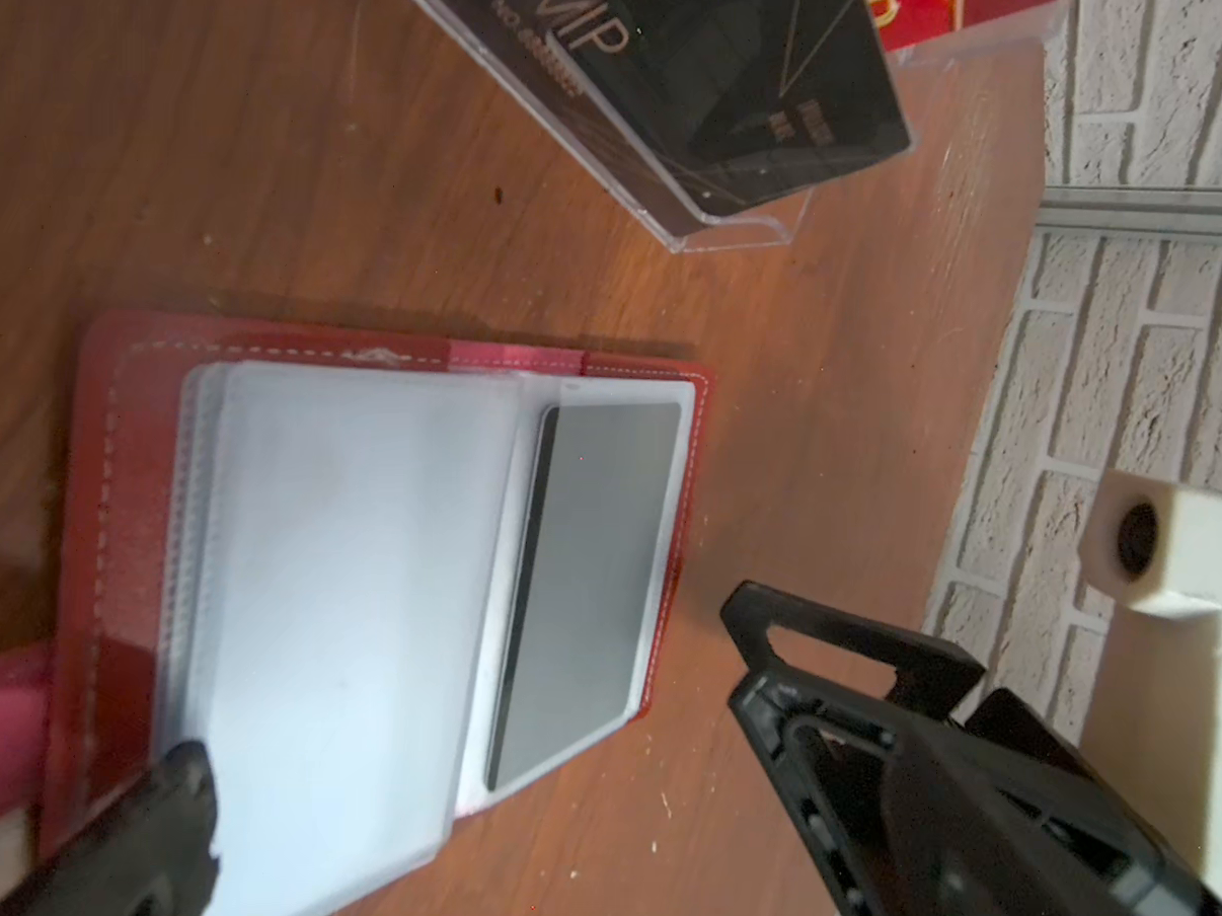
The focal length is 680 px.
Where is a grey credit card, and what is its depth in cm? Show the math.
Position in the image: (602, 478)
Edges: (557, 760), (616, 404)
Apparent size = sqrt((616 - 557)**2 + (760 - 404)**2) = 361 px
True size ~ 8.6 cm
Depth = focal length * true size / apparent size = 680 * 8.6 / 361 = 16.2 cm
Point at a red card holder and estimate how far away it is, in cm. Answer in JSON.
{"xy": [142, 352], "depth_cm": 9.0}
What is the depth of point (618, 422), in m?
0.16
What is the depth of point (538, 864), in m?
0.19
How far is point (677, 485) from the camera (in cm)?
19.0
